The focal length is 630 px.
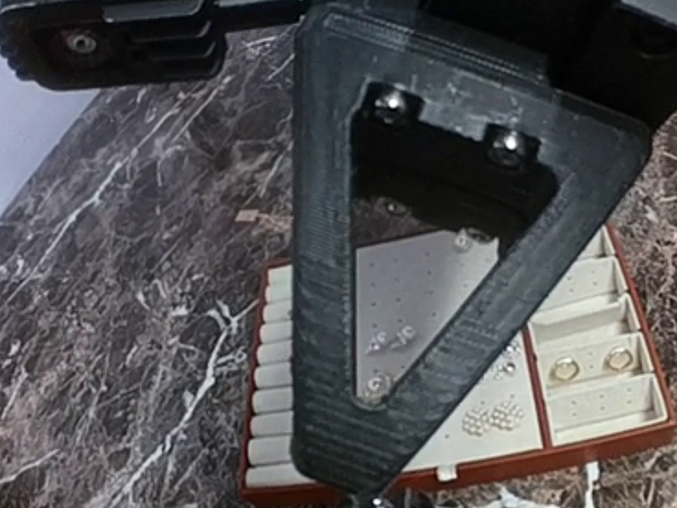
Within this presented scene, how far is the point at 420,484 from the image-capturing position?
28.4cm

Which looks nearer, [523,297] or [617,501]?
[523,297]

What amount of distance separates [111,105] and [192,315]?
0.39m

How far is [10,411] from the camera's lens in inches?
16.82

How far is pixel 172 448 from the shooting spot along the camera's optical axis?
0.36m

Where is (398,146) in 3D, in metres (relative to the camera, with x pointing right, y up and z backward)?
(0.011, 0.019, -0.112)

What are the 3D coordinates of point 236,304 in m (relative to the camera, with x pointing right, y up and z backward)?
(-0.069, -0.034, -0.423)

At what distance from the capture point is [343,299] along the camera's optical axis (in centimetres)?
10.1

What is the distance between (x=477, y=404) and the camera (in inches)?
11.43

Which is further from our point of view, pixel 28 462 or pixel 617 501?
pixel 28 462

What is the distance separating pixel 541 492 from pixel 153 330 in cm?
28.1

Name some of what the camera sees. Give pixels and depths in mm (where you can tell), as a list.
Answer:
- tiny silvery stud (379, 503)
- cream slotted tray (534, 455): 265 mm

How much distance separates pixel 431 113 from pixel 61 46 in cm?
8.6

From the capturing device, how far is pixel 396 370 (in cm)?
31.9

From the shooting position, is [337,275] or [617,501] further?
[617,501]

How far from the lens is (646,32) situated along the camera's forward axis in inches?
3.28

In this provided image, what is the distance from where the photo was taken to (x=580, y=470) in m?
0.27
